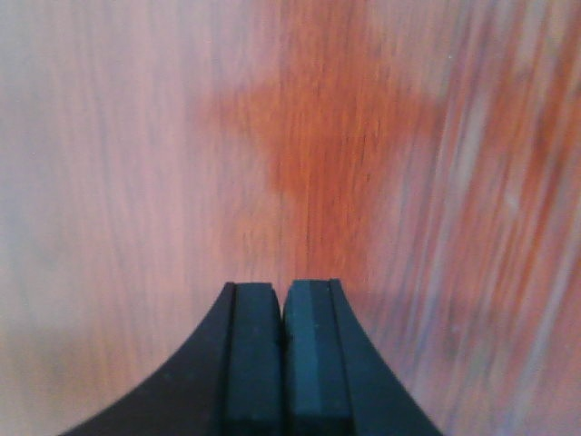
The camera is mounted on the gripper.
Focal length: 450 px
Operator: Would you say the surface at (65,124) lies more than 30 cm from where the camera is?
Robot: no
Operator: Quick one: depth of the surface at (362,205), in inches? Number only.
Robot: 6.4
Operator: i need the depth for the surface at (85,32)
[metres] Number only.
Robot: 0.146
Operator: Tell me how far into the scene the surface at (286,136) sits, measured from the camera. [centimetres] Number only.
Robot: 15.5
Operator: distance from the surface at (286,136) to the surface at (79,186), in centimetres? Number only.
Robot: 7.8
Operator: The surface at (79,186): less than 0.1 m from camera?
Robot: no
